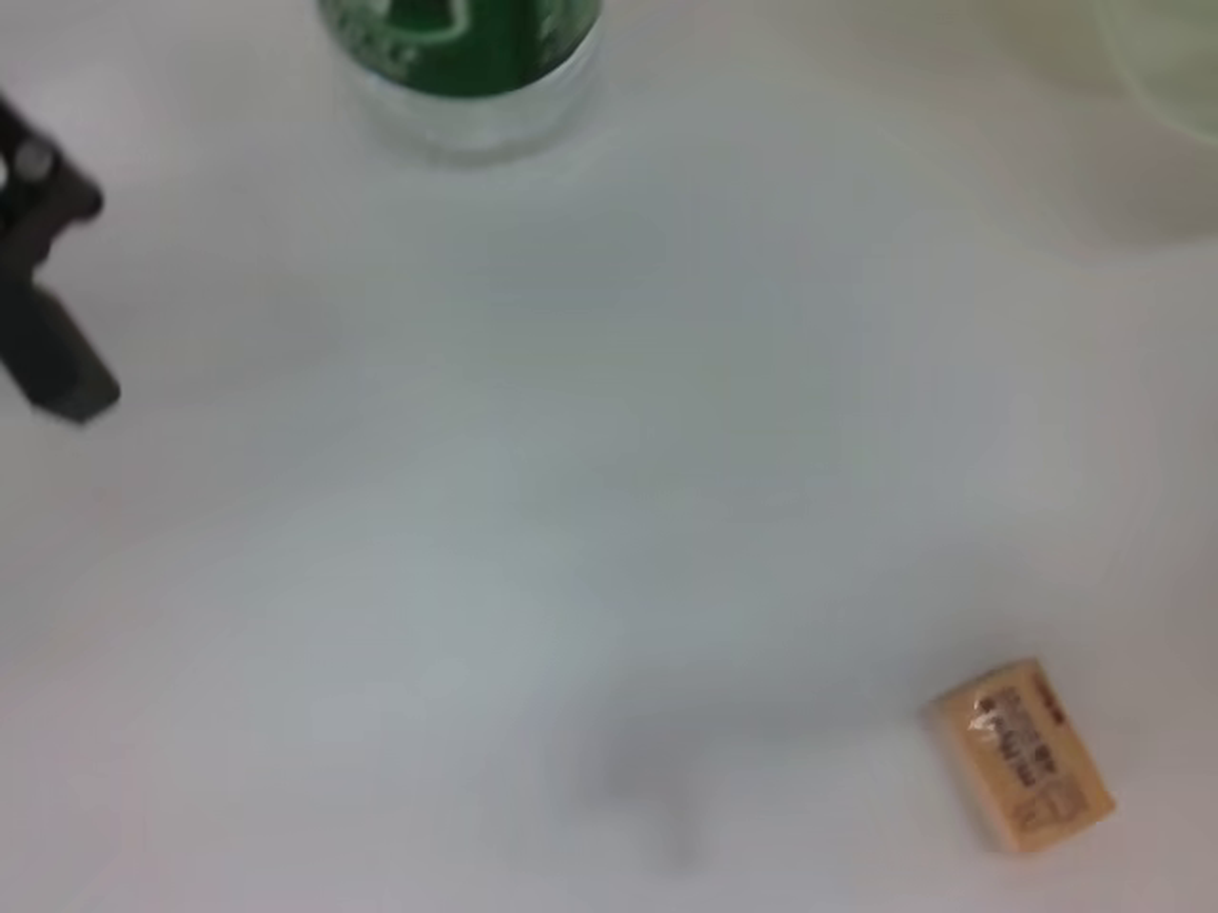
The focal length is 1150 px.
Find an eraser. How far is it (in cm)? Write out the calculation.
Location: (1038, 788)
Edge pixels: (969, 785), (1075, 730)
Span in the image = √((1075 − 969)² + (785 − 730)²) = 119 px
True span ≈ 2.3 cm
Distance from the camera = focal length × true span / span in the image = 1150 × 2.3 / 119 = 22.2 cm
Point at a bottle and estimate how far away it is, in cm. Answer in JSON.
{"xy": [484, 77], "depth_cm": 22.0}
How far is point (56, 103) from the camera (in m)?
0.25
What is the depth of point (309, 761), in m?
0.22
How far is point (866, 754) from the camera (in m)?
0.23
